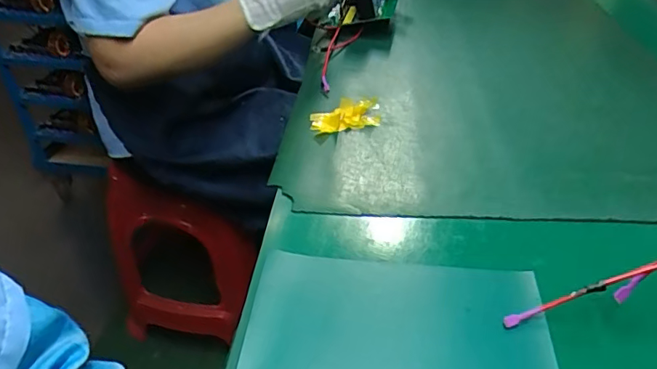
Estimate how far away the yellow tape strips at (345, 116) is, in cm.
62.9
